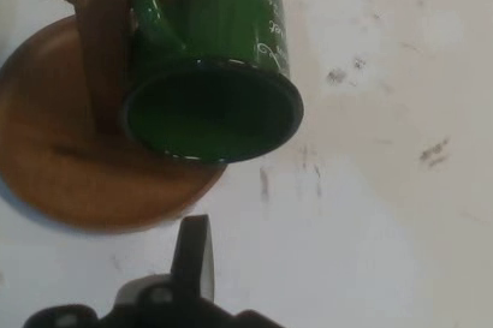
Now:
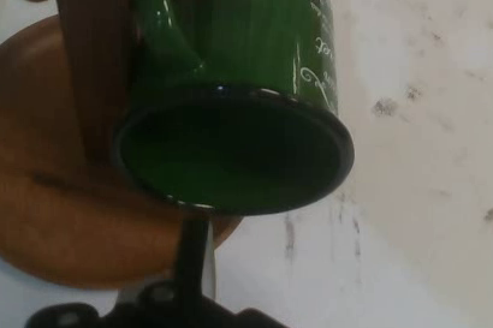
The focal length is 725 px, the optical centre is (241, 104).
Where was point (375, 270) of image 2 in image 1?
[334, 205]
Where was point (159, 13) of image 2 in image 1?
[150, 10]
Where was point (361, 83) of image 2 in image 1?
[315, 58]
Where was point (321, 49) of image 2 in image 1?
[273, 29]
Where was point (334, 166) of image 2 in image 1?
[290, 118]
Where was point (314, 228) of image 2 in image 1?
[284, 176]
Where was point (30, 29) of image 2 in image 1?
[42, 31]
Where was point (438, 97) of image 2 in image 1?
[379, 65]
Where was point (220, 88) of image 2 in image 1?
[199, 61]
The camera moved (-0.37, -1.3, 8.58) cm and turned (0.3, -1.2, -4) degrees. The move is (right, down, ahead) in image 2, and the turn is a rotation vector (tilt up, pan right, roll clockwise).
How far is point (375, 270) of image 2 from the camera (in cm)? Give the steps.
In image 1: (334, 205)
Lens distortion: small
With the camera's turn undone = (334, 205) rotated by (-0.3, 1.2, 4) degrees = (342, 216)
Shift in y = 216 − 270 = -54 px
Pixels from centre = 216 − 104 = 112 px
Depth = (focal length × move down − pixels from centre × move ahead) ÷ shift = (725 × (-1.3) − 112 × 8.58) ÷ (-54) = (-942.5 − 960.96) ÷ (-54) = -1903.46 ÷ (-54) = 35.2 cm
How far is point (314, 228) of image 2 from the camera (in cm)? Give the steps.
In image 1: (284, 176)
Lens distortion: small
With the camera's turn undone = (284, 176) rotated by (-0.3, 1.2, 4) degrees = (294, 183)
Shift in y = 183 − 228 = -45 px
Pixels from centre = 183 − 104 = 79 px
Depth = (focal length × move down − pixels from centre × move ahead) ÷ shift = (725 × (-1.3) − 79 × 8.58) ÷ (-45) = (-942.5 − 677.82) ÷ (-45) = -1620.32 ÷ (-45) = 36.0 cm
